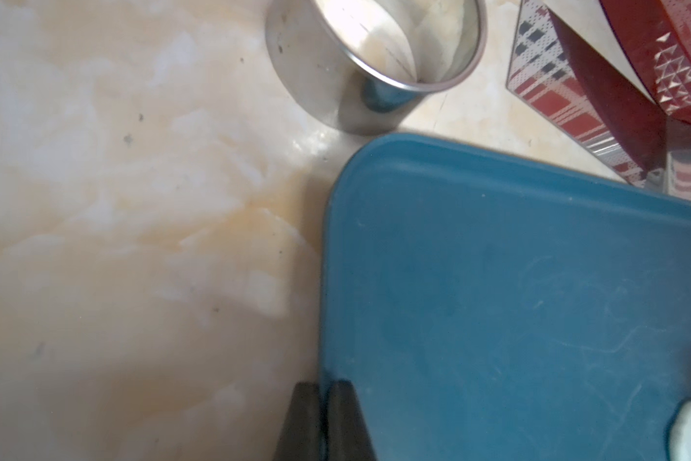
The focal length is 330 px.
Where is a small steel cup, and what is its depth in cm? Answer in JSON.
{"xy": [375, 19], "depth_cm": 14.2}
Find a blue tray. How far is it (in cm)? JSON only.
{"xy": [540, 300], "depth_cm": 13.9}
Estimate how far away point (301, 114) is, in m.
0.12
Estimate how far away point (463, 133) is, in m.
0.15
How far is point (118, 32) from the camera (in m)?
0.10
